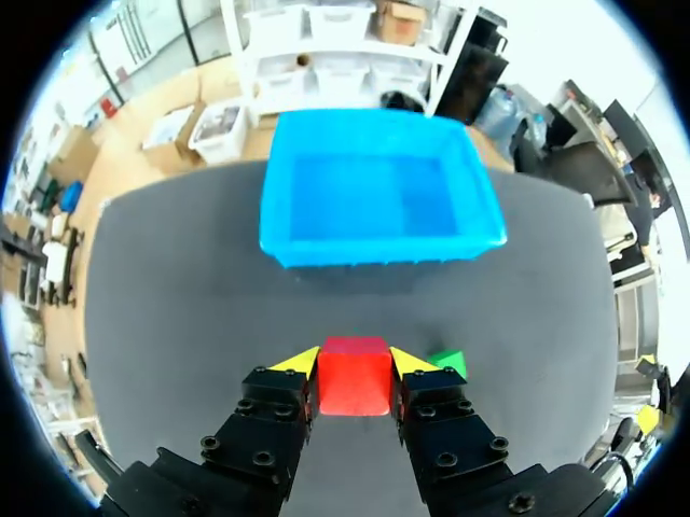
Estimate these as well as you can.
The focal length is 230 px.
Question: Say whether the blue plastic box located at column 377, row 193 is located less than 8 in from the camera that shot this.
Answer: No

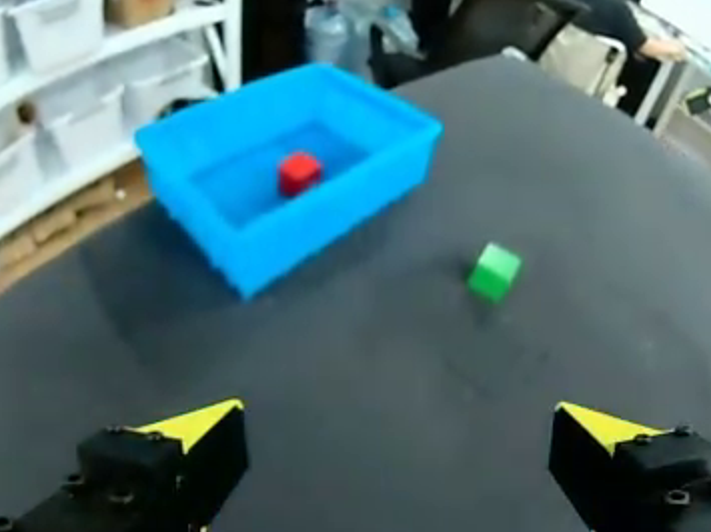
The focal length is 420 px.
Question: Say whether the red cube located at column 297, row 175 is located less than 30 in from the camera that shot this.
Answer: Yes

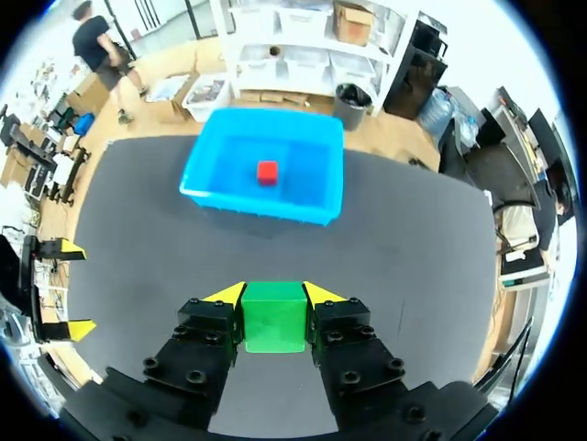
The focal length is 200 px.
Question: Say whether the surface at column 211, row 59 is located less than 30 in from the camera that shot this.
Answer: No

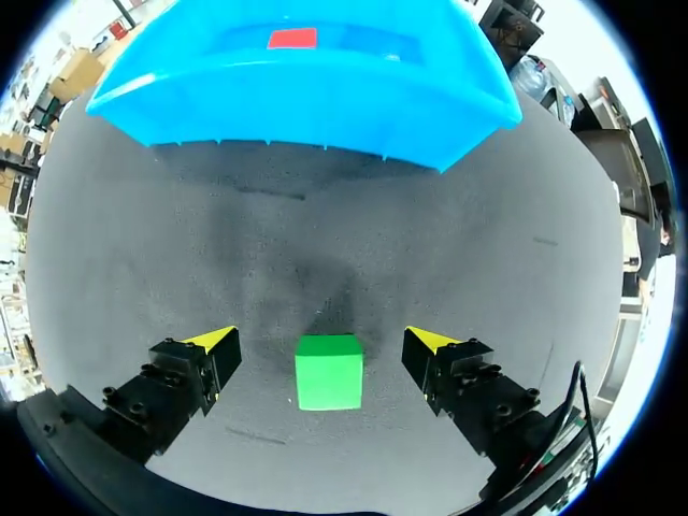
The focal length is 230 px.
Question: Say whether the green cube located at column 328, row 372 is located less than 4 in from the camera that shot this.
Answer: Yes

